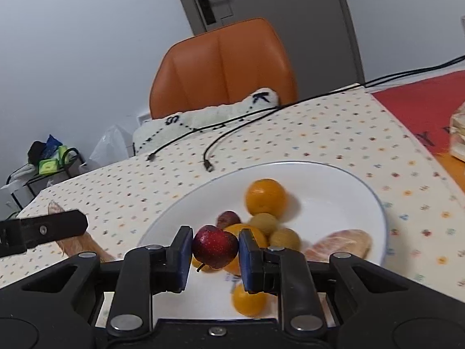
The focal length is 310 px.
If the small red fruit at <213, 246> stays put, which way does the white plate at <328, 200> go to reach it, right or left?
=> Left
Is the small red fruit at <213, 246> positioned nearer to the camera than the white plate at <328, 200>, or farther away from it? Answer with closer or farther.
=> Closer
Is the small red fruit at <213, 246> narrow enough to be grasped by fingers that can open only to 0.03 meters?
=> Yes
